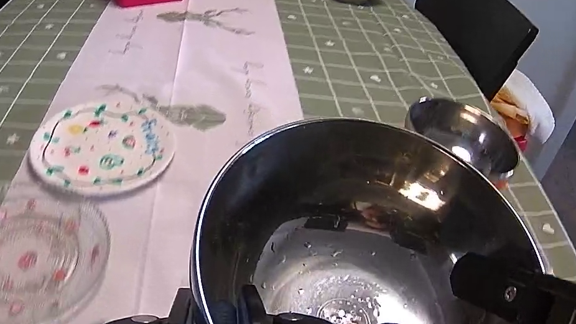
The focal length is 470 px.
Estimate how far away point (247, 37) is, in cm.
68.0
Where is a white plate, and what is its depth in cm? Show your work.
Location: (96, 147)
Edge pixels: (29, 155), (174, 140)
Size in pixels = √((174 - 29)² + (155 - 140)²) = 146 px
Real size ≈ 14.7 cm
Distance = focal length × real size / size in pixels = 470 × 14.7 / 146 = 47.3 cm
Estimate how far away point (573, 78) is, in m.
1.20
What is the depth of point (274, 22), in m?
0.73
